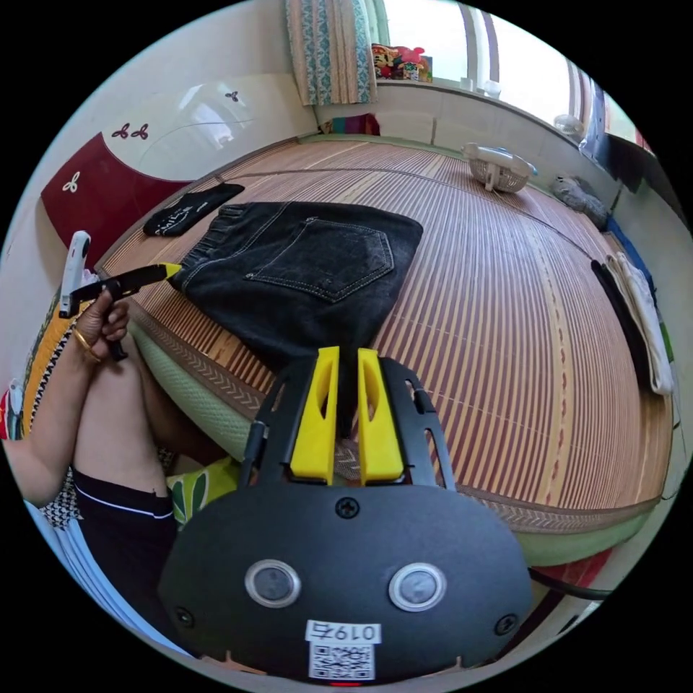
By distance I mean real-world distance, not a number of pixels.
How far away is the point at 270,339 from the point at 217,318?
0.383 ft

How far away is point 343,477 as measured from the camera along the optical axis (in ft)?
0.705

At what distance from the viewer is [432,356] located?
0.923 feet

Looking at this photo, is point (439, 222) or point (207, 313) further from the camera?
point (439, 222)

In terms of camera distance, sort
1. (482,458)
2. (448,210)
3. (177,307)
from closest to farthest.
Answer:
1. (482,458)
2. (177,307)
3. (448,210)

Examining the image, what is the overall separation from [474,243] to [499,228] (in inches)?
7.24

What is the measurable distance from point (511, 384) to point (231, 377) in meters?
0.440

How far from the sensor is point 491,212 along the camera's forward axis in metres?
0.488

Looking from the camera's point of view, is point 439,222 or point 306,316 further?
point 439,222

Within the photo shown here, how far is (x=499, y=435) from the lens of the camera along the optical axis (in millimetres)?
222

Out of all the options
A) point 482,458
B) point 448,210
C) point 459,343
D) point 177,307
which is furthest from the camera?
point 448,210

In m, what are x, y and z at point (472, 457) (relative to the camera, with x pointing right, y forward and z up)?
(0.163, 0.216, -0.136)

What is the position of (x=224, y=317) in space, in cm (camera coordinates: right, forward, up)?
(-19.6, 28.4, 5.7)

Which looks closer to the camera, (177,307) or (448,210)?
(177,307)

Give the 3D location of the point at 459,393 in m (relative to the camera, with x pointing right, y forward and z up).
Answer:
(0.155, 0.255, -0.055)

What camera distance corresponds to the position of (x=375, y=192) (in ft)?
1.762

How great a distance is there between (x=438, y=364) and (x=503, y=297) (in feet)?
0.725

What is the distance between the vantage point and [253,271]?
311 mm

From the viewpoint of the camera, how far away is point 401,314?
31.5 centimetres

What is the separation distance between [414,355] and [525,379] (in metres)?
0.198

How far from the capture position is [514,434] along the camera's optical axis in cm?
21.9

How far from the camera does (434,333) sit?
29.8 centimetres

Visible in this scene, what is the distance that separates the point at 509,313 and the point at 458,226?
294 millimetres
